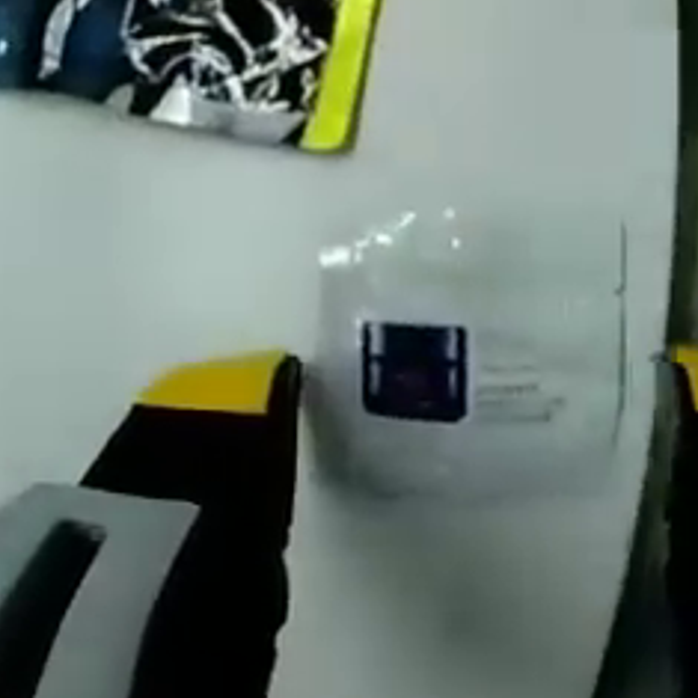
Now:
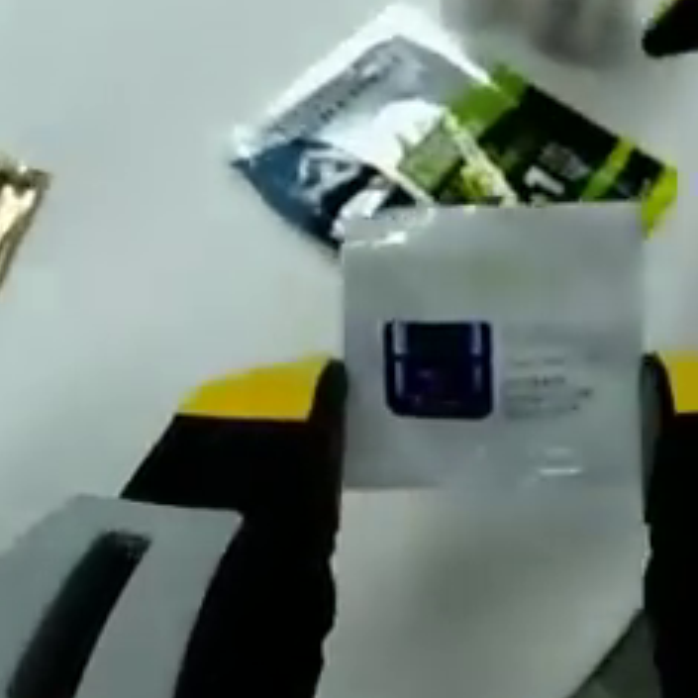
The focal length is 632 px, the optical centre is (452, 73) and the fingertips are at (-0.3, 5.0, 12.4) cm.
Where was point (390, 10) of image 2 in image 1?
out of view
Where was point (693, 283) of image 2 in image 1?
out of view
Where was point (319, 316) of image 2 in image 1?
[83, 188]
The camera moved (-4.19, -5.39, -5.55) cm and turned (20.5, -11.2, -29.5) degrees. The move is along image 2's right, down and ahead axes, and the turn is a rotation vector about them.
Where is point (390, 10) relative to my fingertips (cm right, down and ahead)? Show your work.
Match in image 1: out of view, so can't triangulate
Depth ≈ 31.8 cm
Right of the camera = (x − centre x) × depth / focal length = (390 − 452) × 31.8 / 632 = -3.1 cm
Down from the camera = (y − centre y) × depth / focal length = (10 − 73) × 31.8 / 632 = -3.2 cm
From the fingertips = (right, down, depth) − fingertips = (-3.1, -3.2, 31.8) − (-0.3, 5.0, 12.4) = (-2.8, -8.2, 19.4) cm
Between the fingers? no
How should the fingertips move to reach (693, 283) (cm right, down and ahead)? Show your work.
Match in image 1: out of view, so can't triangulate
Depth ≈ 22.5 cm
Right of the camera ≈ 9.4 cm
Down from the camera ≈ 8.2 cm
From the fingertips = (right, down, depth) − fingertips = (9.4, 8.2, 22.5) − (-0.3, 5.0, 12.4) = (9.7, 3.2, 10.1) cm
Between the fingers? no
